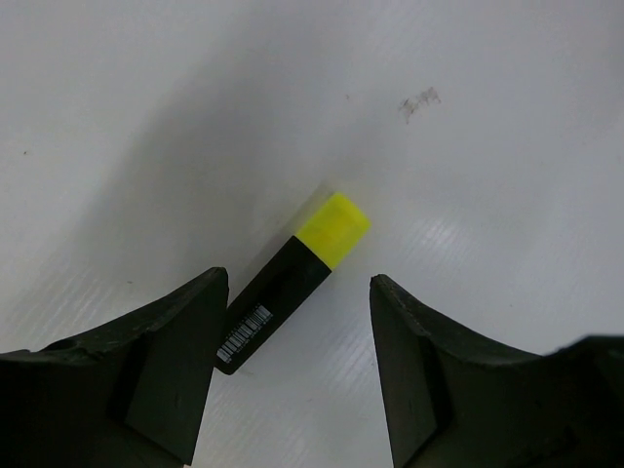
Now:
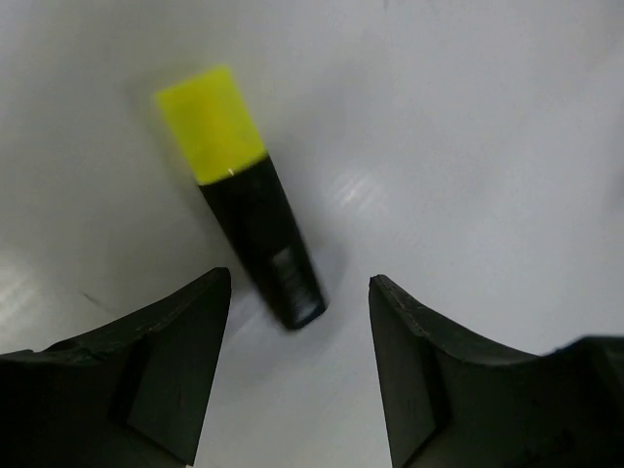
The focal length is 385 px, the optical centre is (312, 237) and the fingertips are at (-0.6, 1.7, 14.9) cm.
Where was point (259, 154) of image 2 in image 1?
[330, 262]
